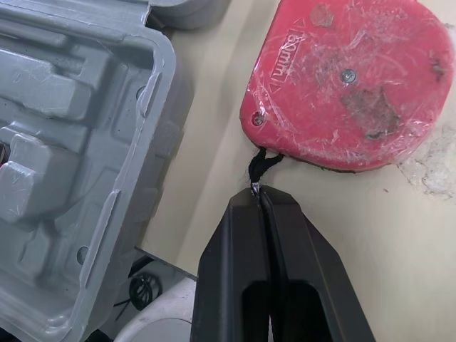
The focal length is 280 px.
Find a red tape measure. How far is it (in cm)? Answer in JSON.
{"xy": [349, 93], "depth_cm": 8.4}
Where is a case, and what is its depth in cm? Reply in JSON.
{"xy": [65, 107], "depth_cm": 10.9}
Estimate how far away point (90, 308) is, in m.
0.091
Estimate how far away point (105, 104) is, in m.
0.111
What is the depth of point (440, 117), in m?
0.090
